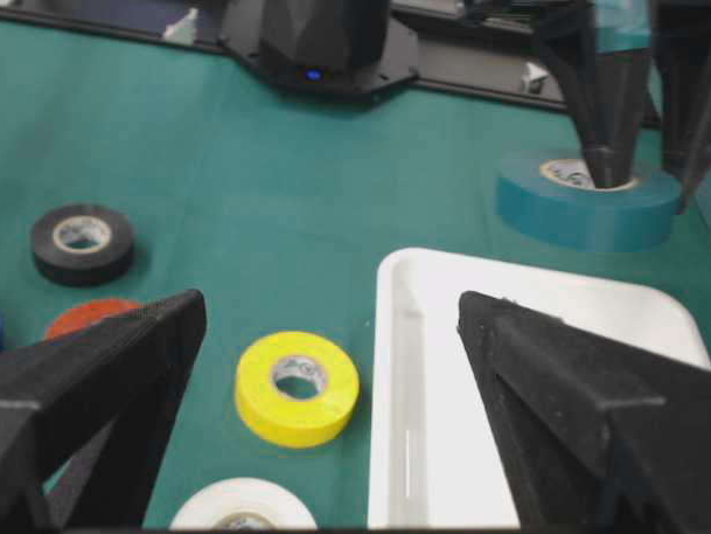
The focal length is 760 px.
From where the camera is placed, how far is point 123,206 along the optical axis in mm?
552

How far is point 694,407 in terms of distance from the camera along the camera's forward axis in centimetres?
8.7

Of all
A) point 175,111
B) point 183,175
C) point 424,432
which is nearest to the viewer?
point 424,432

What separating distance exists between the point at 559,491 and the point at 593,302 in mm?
428

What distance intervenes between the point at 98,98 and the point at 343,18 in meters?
0.226

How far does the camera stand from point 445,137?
705 millimetres

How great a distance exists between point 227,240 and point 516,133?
329 mm

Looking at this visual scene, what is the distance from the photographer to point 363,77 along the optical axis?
2.344ft

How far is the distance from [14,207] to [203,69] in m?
0.251

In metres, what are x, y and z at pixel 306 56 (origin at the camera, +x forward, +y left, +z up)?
(0.710, 0.046, 0.196)

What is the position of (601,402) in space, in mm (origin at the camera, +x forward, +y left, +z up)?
(89, -29, -16)

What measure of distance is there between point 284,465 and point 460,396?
4.92 inches

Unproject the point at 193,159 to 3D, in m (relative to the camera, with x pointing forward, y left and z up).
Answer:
(0.608, 0.130, 0.086)

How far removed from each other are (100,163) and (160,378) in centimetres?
49.0

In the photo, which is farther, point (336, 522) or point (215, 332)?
point (215, 332)

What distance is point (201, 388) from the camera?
44.7cm

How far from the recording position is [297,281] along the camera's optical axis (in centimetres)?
52.9

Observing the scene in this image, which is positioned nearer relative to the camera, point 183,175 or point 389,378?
point 389,378

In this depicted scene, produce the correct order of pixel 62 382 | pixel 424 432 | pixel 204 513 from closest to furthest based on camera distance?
pixel 62 382, pixel 204 513, pixel 424 432

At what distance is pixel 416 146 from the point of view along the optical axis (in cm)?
68.4

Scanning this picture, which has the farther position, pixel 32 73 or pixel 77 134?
pixel 32 73

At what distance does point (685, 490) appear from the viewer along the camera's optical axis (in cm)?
7.7

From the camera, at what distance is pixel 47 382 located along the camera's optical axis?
97mm
